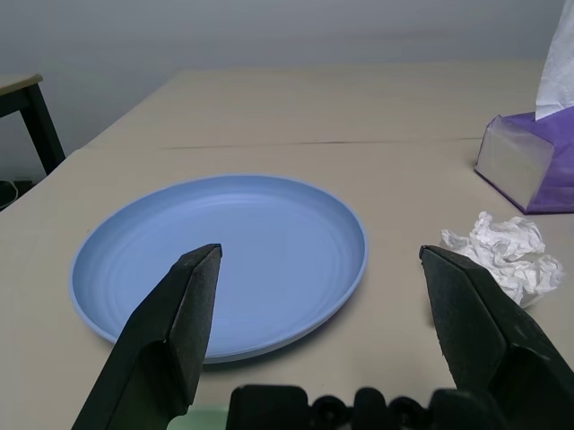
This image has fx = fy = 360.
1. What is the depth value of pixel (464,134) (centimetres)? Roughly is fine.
47 centimetres
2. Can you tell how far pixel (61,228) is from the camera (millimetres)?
303 millimetres
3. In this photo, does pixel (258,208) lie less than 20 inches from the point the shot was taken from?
Yep
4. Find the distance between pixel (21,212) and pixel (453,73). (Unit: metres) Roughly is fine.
0.89 metres
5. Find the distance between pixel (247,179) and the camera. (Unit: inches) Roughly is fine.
13 inches
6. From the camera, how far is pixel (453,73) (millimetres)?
832 millimetres
